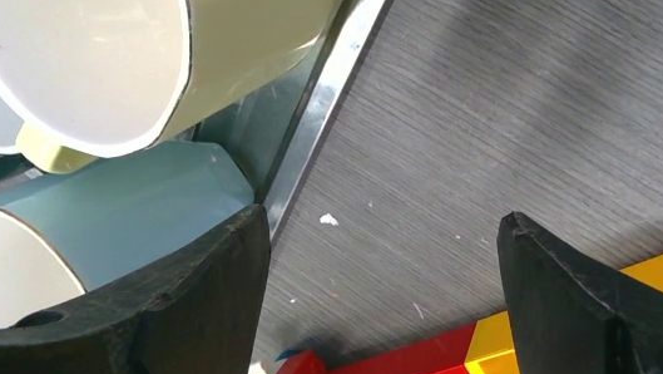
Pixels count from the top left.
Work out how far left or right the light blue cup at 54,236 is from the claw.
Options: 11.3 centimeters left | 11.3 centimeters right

11.3 centimeters left

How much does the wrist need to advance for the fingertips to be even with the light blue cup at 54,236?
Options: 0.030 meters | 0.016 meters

0.016 meters

